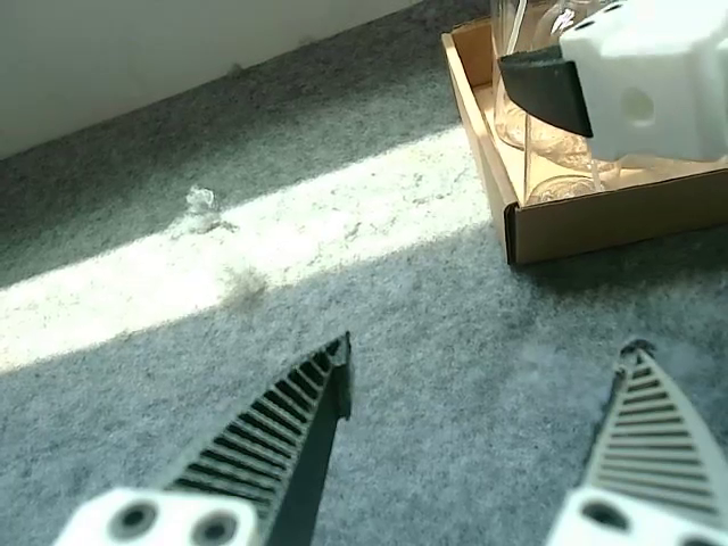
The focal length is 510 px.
Of the pair the spot at (230, 272) and the spot at (640, 464), the one farther out is the spot at (230, 272).
The spot at (26, 303) is more remote from the camera than the spot at (478, 423) by 12cm.
The z-distance from the camera to the spot at (688, 354) is 20cm.
The actual distance between the spot at (26, 303) and the spot at (669, 404) is close to 35cm.
From the viewpoint of this photo, the spot at (669, 404) is 9cm away.
